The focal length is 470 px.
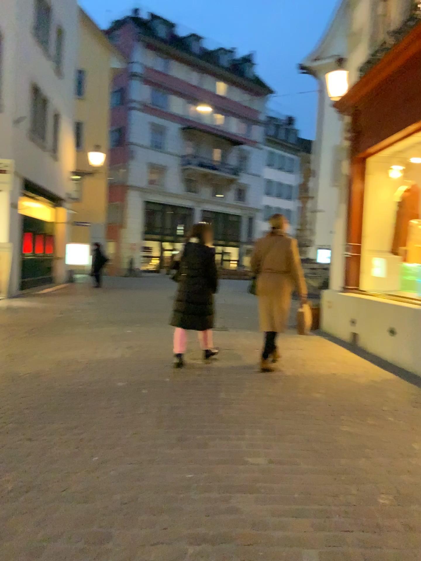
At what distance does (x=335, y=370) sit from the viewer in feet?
16.0

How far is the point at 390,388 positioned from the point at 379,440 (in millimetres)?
1329

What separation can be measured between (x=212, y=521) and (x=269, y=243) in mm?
3262

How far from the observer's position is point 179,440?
9.98 ft

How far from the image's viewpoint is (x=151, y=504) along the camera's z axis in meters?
2.27

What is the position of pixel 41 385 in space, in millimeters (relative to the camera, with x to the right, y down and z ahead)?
(-1523, 1010, 4223)

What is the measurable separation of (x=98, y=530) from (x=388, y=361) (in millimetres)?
3732

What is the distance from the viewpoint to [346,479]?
2.50 m

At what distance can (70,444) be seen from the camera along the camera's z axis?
296 cm

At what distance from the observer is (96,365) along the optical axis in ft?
16.3

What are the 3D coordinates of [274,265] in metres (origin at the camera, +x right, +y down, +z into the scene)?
(0.68, -0.10, 4.91)

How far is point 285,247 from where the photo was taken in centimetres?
493

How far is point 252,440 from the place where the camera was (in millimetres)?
3039

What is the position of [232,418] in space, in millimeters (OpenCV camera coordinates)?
(169, 1069, 3451)

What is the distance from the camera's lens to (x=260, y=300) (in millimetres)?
4945

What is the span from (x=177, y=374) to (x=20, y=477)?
231 cm

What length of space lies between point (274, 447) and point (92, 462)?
111 centimetres
